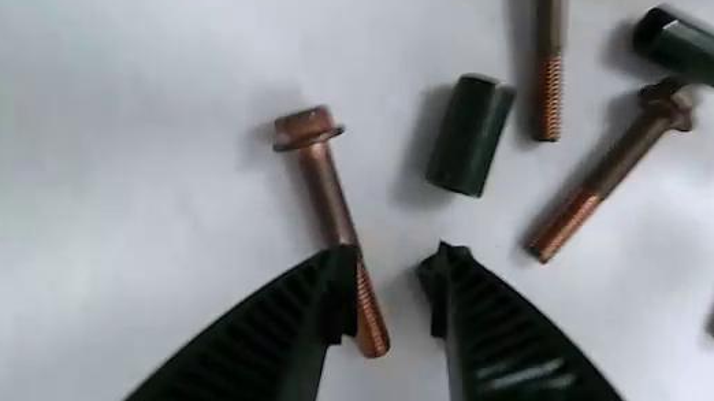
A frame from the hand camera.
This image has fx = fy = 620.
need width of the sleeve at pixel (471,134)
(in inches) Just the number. 0.7
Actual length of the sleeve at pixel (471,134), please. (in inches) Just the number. 1.4
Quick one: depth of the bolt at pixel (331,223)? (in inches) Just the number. 6.8
